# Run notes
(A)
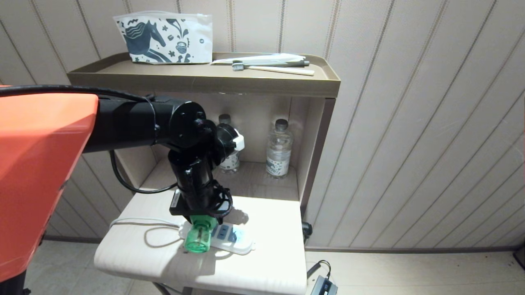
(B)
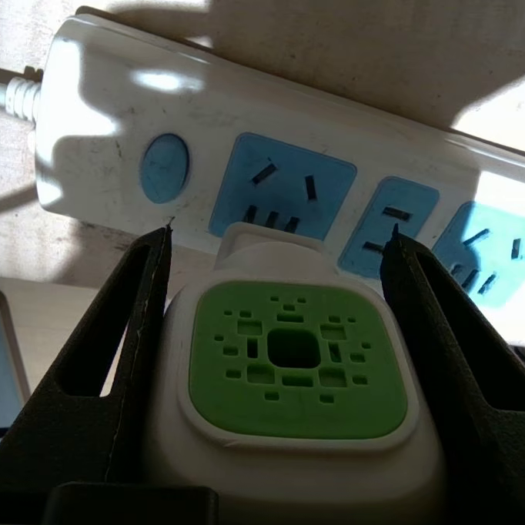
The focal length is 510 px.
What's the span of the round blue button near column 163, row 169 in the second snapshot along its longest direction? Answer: roughly 2.1 cm
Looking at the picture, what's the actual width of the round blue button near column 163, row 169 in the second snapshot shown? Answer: roughly 1.5 cm
